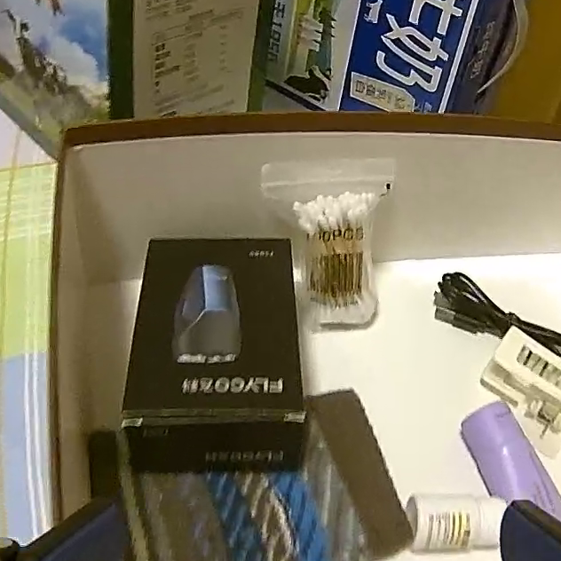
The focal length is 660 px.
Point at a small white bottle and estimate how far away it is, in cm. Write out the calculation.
Location: (451, 522)
Edge pixels: (454, 552), (456, 494)
Size in pixels = √((456 − 454)² + (552 − 494)²) = 58 px
Actual size ≈ 2.8 cm
Distance from the camera = focal length × actual size ÷ size in pixels = 660 × 2.8 ÷ 58 = 31.9 cm
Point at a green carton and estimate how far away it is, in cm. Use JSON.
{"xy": [118, 25], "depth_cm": 31.3}
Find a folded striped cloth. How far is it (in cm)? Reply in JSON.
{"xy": [242, 504], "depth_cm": 29.5}
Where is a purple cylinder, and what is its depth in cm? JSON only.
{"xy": [513, 464], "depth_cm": 32.8}
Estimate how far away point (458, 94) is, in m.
0.436
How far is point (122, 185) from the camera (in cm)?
32.9
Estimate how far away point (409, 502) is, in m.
0.313
